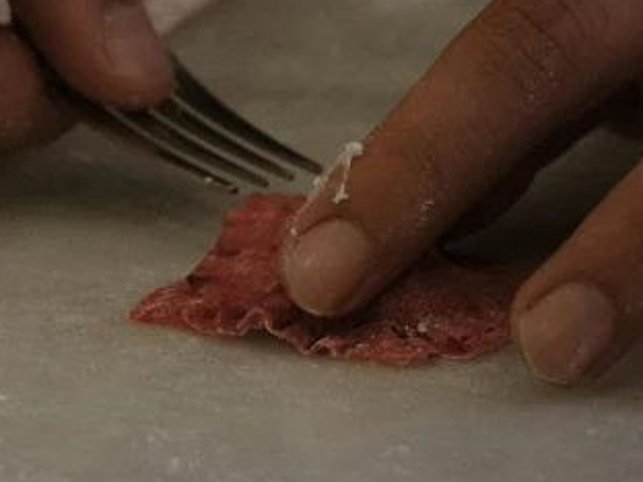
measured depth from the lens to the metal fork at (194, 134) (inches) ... 21.0
